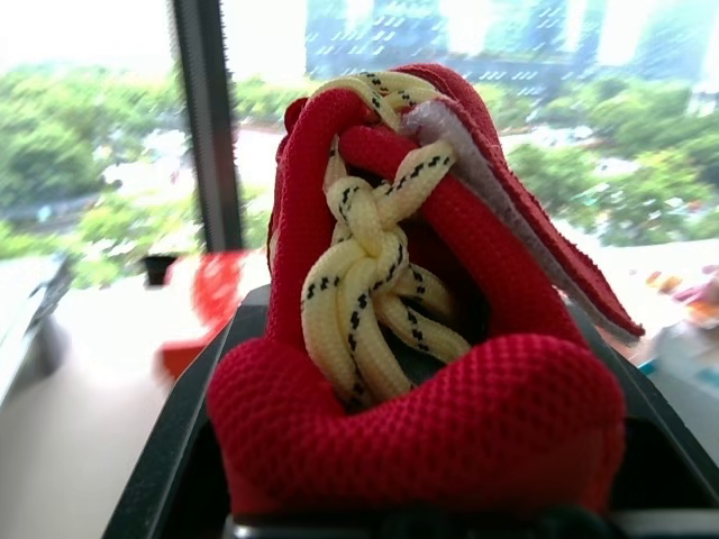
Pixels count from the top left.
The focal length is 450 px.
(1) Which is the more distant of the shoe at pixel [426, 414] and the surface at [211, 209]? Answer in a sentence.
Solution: The surface at [211, 209] lies farther out.
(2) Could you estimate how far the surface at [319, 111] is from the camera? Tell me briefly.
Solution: Close to 74 millimetres.
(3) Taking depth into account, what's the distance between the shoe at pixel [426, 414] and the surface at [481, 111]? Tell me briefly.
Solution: 58 millimetres or so.
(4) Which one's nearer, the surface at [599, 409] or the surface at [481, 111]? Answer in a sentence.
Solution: The surface at [599, 409] is closer to the camera.
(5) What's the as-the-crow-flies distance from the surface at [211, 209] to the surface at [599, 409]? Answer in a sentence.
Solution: I'd say 694 millimetres.
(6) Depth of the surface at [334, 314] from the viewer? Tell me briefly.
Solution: Looks like 61 millimetres.
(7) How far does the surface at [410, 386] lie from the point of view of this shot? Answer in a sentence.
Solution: That's 62 millimetres.
